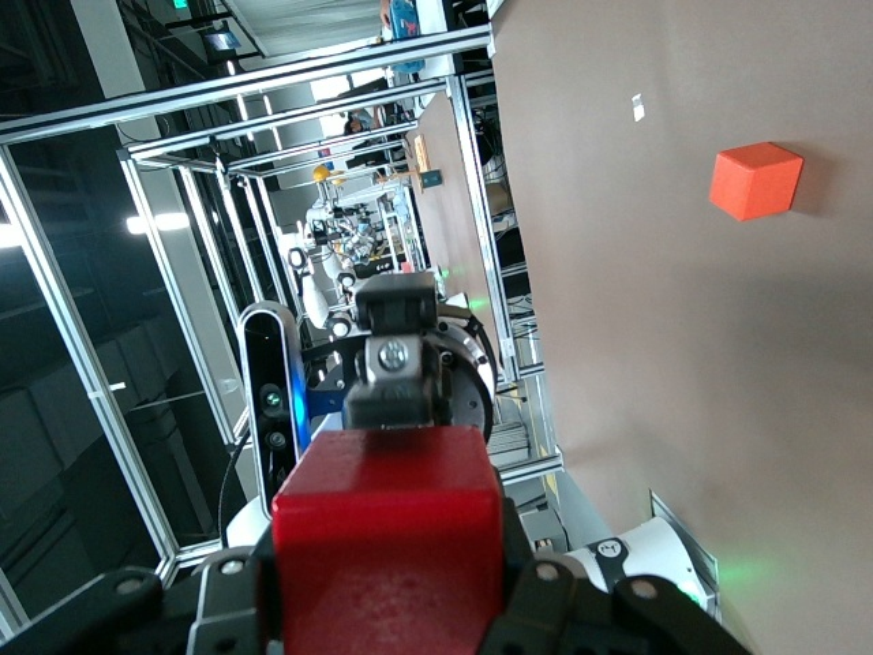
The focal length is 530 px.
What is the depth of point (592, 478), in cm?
131.1
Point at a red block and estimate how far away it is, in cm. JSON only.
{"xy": [389, 528], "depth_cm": 11.8}
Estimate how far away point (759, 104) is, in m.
0.482
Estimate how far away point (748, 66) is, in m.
0.484
